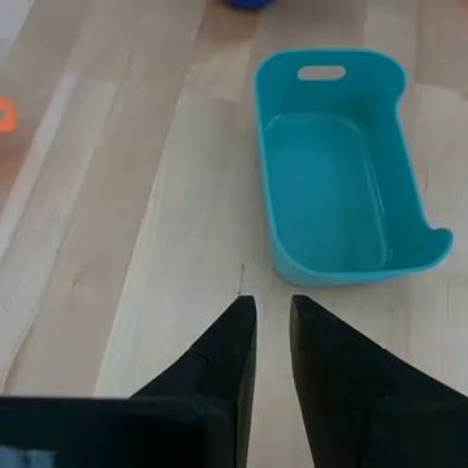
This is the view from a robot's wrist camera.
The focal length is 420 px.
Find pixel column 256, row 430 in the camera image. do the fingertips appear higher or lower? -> higher
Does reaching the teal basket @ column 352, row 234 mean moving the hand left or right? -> right
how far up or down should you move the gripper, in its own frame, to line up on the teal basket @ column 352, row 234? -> 4.3 centimetres down
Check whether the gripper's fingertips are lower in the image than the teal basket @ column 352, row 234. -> yes
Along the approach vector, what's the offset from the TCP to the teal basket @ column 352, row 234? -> 18.3 centimetres
